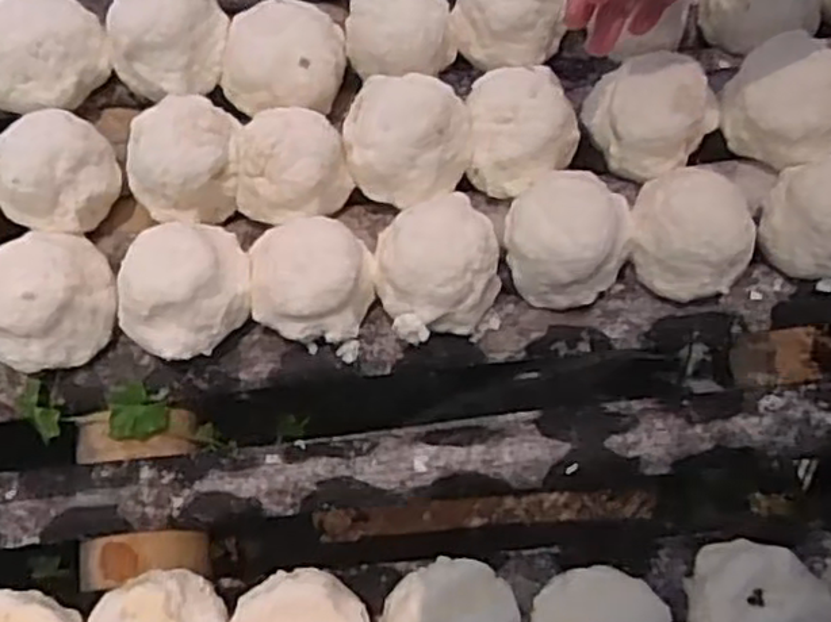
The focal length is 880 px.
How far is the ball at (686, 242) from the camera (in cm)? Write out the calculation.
Opposite edges: (691, 166), (691, 301)
Physical span ≈ 7.5 cm
Span in the image = 301 - 166 = 135 px
Distance from the camera = focal length × physical span / span in the image = 880 × 7.5 / 135 = 48.9 cm
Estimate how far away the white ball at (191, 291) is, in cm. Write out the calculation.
Opposite edges: (183, 221), (183, 359)
Physical span ≈ 7.8 cm
Span in the image = 359 - 221 = 138 px
Distance from the camera = focal length × physical span / span in the image = 880 × 7.8 / 138 = 49.7 cm
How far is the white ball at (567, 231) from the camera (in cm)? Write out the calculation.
Opposite edges: (565, 170), (565, 309)
Physical span ≈ 7.7 cm
Span in the image = 309 - 170 = 139 px
Distance from the camera = focal length × physical span / span in the image = 880 × 7.7 / 139 = 48.7 cm
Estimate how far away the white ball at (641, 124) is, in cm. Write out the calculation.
Opposite edges: (593, 143), (708, 80)
Physical span ≈ 7.5 cm
Span in the image = √((708 - 593)² + (143 - 80)²) = 131 px
Distance from the camera = focal length × physical span / span in the image = 880 × 7.5 / 131 = 50.4 cm
